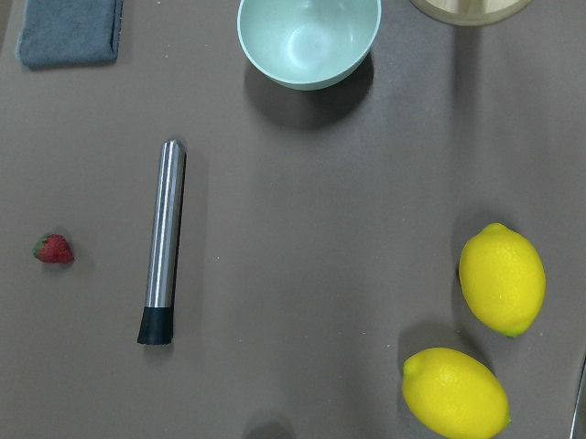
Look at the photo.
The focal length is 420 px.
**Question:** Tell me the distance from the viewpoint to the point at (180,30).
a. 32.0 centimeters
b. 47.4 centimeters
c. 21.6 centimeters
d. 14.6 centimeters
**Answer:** b. 47.4 centimeters

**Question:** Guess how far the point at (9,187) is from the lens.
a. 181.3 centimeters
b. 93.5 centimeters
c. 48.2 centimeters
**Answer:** c. 48.2 centimeters

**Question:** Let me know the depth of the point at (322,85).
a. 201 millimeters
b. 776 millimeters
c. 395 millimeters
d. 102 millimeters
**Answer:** c. 395 millimeters

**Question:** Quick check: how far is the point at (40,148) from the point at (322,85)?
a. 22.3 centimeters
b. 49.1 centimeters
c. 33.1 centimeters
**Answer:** c. 33.1 centimeters

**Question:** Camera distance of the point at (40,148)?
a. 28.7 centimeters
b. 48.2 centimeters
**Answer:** b. 48.2 centimeters

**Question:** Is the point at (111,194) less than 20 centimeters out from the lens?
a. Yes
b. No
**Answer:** b. No

